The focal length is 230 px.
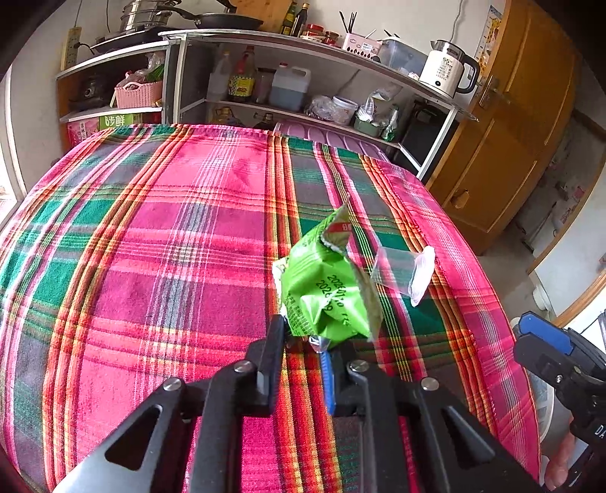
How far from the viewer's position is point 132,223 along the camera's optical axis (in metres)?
0.15

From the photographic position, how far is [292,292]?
8.7 cm

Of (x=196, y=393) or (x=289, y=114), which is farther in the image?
(x=289, y=114)

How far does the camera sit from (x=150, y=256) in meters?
0.14

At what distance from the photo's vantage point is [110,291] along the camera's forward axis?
0.359 feet

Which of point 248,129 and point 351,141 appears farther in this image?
point 351,141

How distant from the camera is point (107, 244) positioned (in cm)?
12.8

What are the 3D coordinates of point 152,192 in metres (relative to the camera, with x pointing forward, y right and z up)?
(0.174, -0.134, 0.062)

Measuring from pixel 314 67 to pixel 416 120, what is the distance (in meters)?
0.57

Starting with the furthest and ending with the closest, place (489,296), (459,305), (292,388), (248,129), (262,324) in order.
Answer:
(248,129)
(489,296)
(459,305)
(262,324)
(292,388)

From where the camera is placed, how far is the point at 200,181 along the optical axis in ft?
0.66

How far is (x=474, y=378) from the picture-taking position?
0.13m

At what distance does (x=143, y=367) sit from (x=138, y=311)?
1.34 inches

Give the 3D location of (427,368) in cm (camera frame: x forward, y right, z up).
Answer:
(13.3, 9.0, -7.5)

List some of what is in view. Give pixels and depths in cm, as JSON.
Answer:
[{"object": "plaid tablecloth", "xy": [151, 246], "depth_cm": 14.0}, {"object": "crumpled green snack wrapper", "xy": [325, 288], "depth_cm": 8.2}]

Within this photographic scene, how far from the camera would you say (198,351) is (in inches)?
4.25

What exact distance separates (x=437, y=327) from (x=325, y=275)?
13.6 centimetres

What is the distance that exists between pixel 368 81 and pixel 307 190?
1110mm
